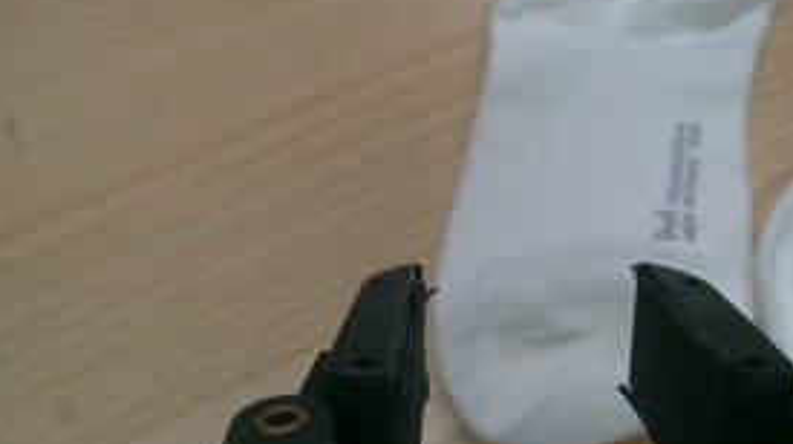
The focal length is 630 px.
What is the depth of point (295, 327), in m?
0.166
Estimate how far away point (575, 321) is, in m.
0.163
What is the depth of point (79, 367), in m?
0.164
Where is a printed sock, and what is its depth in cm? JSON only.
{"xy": [607, 177], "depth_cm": 18.1}
